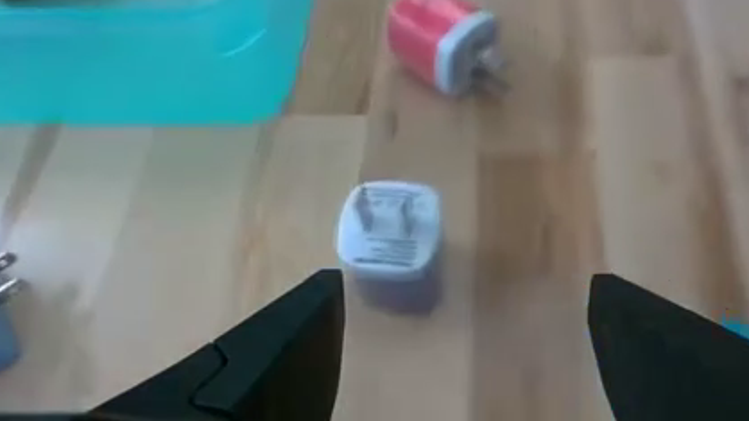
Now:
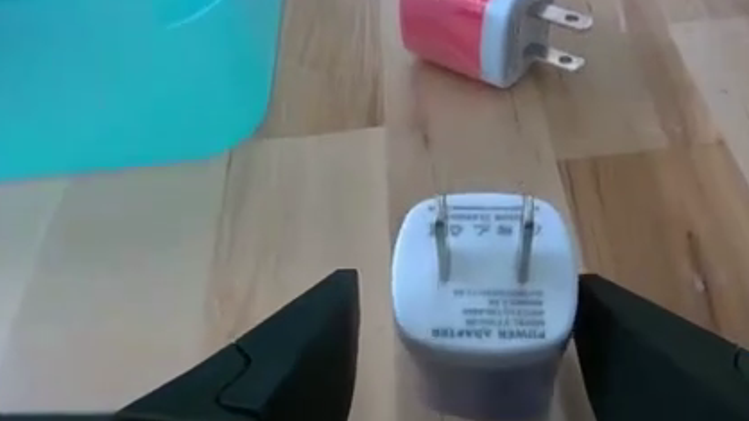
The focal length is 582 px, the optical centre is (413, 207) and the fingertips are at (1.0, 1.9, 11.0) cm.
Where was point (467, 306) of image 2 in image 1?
[374, 247]
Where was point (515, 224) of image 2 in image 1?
[410, 206]
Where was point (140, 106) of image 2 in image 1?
[201, 93]
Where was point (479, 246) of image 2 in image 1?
[387, 213]
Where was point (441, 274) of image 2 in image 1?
[364, 228]
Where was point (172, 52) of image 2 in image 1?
[224, 66]
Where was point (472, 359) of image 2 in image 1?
[374, 275]
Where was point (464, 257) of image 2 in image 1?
[378, 219]
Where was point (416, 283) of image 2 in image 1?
[349, 232]
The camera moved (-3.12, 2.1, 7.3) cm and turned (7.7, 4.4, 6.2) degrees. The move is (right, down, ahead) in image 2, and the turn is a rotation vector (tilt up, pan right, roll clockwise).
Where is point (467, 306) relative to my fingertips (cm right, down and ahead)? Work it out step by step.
Match in image 1: (374, 247)
Lens distortion: small
Corrected for the turn = (374, 247) rotated by (-7.7, -4.4, -6.2) degrees = (337, 334)
Parallax in x = 337 - 467 = -130 px
Pixels from centre = 337 - 413 = -76 px
Depth = (focal length * move right - pixels from centre * move ahead) / parallax = (582 * (-3.12) - (-76) * 7.3) / (-130) = (-1815.84 - (-554.8)) / (-130) = -1261.04 / (-130) = 9.7 cm
Right of the camera = (x - centre x) * depth / focal length = (467 - 413) * 9.7 / 582 = 0.9 cm
Down from the camera = (y - centre y) * depth / focal length = (306 - 207) * 9.7 / 582 = 1.6 cm
Offset = (right, down, depth) - fingertips = (0.9, 1.6, 9.7) - (1.0, 1.9, 11.0) = (-0.1, -0.3, -1.3) cm
Between the fingers? yes
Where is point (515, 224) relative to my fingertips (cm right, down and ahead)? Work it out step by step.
Match in image 1: (410, 206)
Lens distortion: small
Corrected for the turn = (410, 206) rotated by (-7.7, -4.4, -6.2) degrees = (369, 287)
Parallax in x = 369 - 515 = -146 px
Pixels from centre = 369 - 413 = -44 px
Depth = (focal length * move right - pixels from centre * move ahead) / parallax = (582 * (-3.12) - (-44) * 7.3) / (-146) = (-1815.84 - (-321.2)) / (-146) = -1494.64 / (-146) = 10.2 cm
Right of the camera = (x - centre x) * depth / focal length = (515 - 413) * 10.2 / 582 = 1.8 cm
Down from the camera = (y - centre y) * depth / focal length = (224 - 207) * 10.2 / 582 = 0.3 cm
Offset = (right, down, depth) - fingertips = (1.8, 0.3, 10.2) - (1.0, 1.9, 11.0) = (0.8, -1.6, -0.8) cm
Between the fingers? maybe
